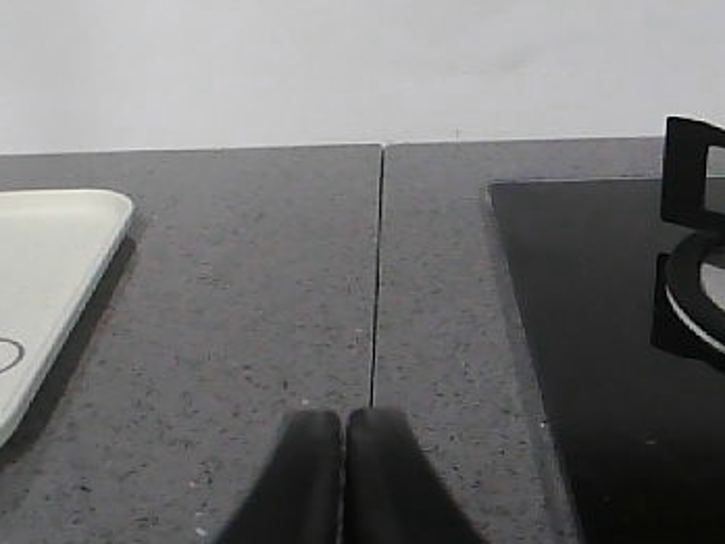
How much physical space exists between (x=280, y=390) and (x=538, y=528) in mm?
119

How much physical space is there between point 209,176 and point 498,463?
1.138 ft

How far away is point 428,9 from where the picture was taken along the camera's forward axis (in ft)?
2.128

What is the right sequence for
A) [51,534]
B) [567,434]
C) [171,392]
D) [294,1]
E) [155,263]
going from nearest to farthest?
1. [51,534]
2. [567,434]
3. [171,392]
4. [155,263]
5. [294,1]

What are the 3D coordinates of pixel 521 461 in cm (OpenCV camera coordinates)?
(5.2, 6.2, 34.2)

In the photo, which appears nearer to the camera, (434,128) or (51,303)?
(51,303)

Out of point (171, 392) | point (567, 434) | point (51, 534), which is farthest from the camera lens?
point (171, 392)

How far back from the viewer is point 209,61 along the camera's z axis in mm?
665

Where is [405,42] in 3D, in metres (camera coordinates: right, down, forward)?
(0.028, -0.148, 0.657)

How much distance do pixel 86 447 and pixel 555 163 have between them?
0.367 metres

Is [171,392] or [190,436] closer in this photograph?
[190,436]

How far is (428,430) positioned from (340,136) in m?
0.357

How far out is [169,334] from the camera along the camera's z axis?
43.5cm

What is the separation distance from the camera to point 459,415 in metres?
0.368

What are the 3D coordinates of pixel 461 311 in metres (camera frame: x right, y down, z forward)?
(0.043, 0.017, 0.445)

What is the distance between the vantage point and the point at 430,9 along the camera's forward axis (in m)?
0.648

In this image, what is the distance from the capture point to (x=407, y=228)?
1.776 feet

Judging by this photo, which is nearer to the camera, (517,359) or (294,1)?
(517,359)

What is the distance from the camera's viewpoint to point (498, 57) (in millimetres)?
660

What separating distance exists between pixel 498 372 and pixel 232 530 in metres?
0.314

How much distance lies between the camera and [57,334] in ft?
1.372

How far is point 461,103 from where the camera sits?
0.673 meters

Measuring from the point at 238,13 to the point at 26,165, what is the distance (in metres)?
0.170
